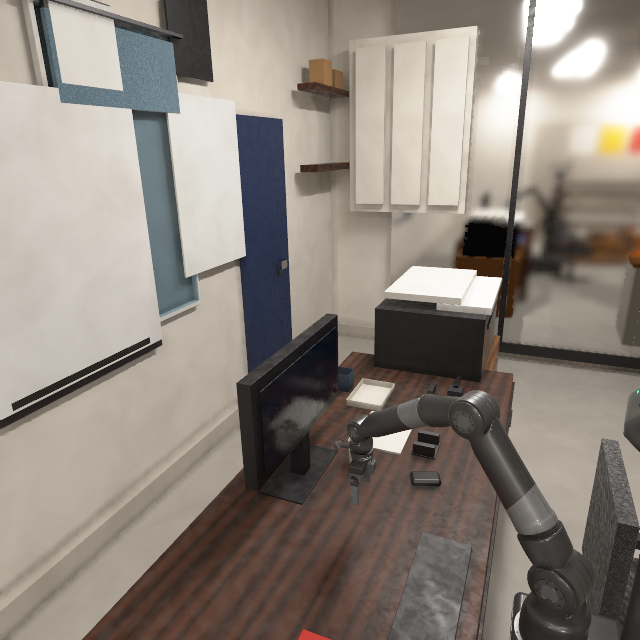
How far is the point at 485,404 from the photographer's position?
3.934 feet

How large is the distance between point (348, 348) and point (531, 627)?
4.062 m

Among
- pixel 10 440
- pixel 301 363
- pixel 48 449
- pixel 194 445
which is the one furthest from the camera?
pixel 194 445

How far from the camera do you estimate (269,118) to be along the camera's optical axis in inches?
148.37

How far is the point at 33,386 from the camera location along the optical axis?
216.0 centimetres

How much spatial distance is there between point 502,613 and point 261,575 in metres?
1.331

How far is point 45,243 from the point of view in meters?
2.141

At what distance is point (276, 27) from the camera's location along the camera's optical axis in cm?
383.7

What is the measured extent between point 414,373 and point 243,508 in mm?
1368

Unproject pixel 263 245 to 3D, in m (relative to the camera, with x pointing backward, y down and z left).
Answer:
(-3.889, -0.584, 0.443)

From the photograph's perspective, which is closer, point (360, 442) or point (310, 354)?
point (360, 442)

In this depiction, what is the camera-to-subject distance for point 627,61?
377.2 centimetres

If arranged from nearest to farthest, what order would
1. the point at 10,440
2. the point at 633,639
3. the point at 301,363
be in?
the point at 633,639 → the point at 301,363 → the point at 10,440

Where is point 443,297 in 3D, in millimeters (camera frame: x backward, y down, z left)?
(-2707, -123, -674)

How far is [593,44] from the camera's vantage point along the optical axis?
3822mm

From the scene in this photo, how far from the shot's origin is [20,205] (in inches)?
79.49

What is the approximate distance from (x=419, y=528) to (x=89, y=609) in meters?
1.647

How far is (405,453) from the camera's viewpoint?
2077 millimetres

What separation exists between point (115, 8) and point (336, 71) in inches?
93.21

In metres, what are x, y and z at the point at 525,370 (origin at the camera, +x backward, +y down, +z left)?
(-4.596, 0.468, -1.905)

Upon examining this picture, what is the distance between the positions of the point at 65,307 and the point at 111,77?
44.02 inches

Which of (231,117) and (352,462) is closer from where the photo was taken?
(352,462)

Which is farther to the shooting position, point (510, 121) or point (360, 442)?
point (510, 121)
